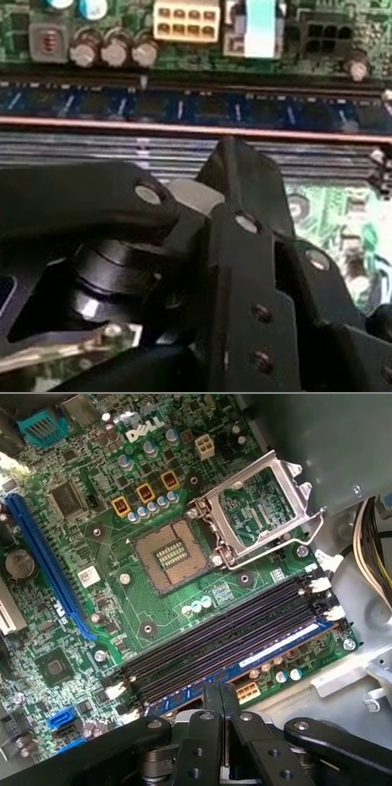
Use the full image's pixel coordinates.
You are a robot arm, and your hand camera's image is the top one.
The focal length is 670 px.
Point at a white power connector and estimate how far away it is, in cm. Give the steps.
Location: (183, 17)
Edge pixels: (152, 16), (219, 21)
Apparent size = sqrt((219 - 152)**2 + (21 - 16)**2) = 67 px
Real size ~ 1.9 cm
Distance = focal length * real size / apparent size = 670 * 1.9 / 67 = 19.0 cm
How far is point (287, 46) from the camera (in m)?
0.20
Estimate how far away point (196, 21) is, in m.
0.19
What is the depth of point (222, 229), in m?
0.12
